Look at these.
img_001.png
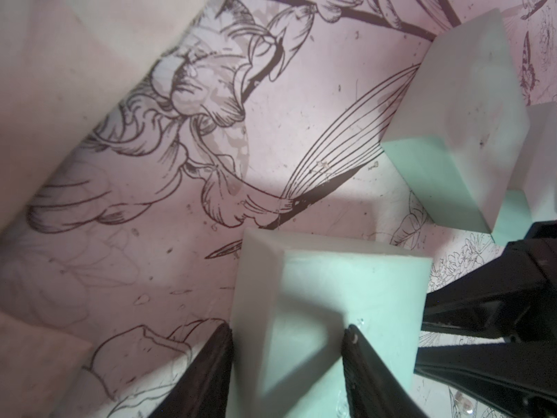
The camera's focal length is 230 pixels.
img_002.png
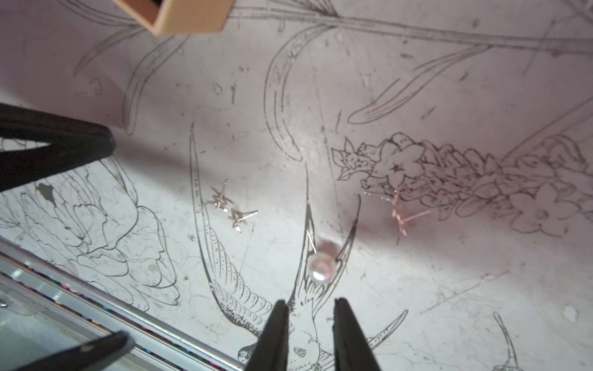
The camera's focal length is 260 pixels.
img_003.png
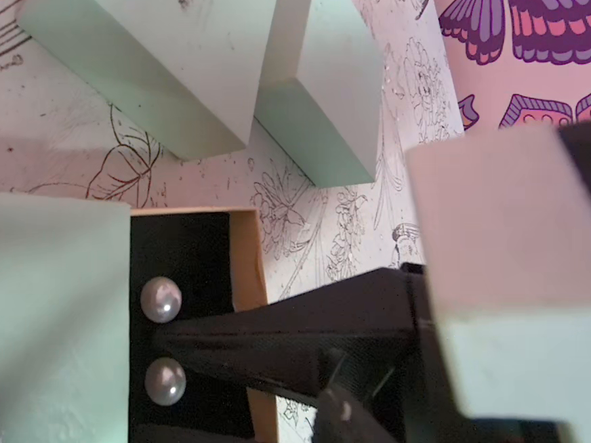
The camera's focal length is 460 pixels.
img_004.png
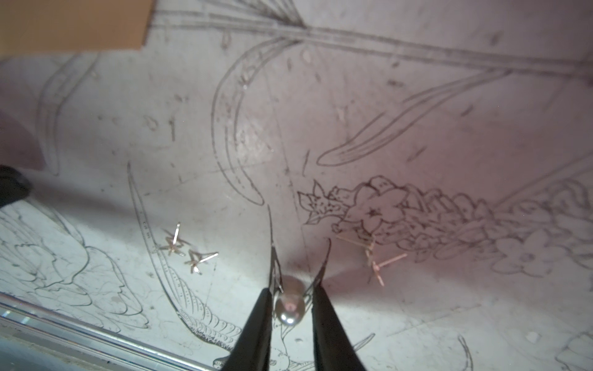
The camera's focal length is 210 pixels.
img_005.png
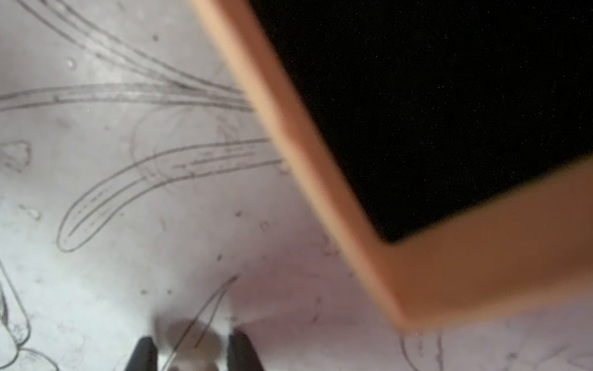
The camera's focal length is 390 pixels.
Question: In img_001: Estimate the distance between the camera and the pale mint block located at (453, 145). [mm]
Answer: About 117 millimetres

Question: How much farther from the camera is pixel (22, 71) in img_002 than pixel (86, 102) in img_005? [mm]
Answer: 71 millimetres

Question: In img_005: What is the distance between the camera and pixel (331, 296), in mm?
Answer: About 91 millimetres

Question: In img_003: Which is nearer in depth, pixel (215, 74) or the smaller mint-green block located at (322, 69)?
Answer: Pixel (215, 74)

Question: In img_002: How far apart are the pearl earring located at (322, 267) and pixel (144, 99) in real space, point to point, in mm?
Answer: About 110 millimetres

